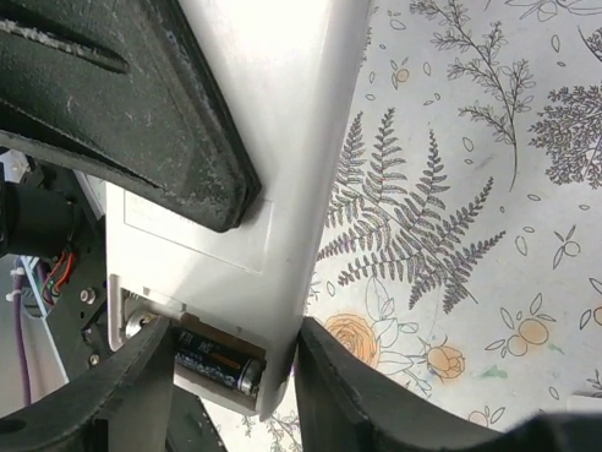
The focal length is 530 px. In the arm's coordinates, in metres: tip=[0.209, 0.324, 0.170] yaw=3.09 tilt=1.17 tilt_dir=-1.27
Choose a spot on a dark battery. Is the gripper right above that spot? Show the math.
Dark battery: at (233, 369)
Where the gripper would land: (233, 327)
Offset right in the picture ~ 0.012 m
Offset up in the picture ~ -0.011 m
Picture right, in the arm's axes = (cos(yaw), sin(yaw)) = (cos(3.09), sin(3.09)) = (-0.999, 0.052)
Picture up, in the arm's axes = (-sin(yaw), cos(yaw)) = (-0.052, -0.999)
Move = offset right * picture right + offset up * picture up = 0.012 * (-0.999, 0.052) + (-0.011) * (-0.052, -0.999) = (-0.011, 0.012) m
Goal = tip + move = (0.209, 0.324) + (-0.011, 0.012) = (0.198, 0.336) m
Length of the move = sqrt((-0.011)**2 + 0.012**2) = 0.016 m
Lined up (within 0.02 m)? 0.016 < 0.02, so yes
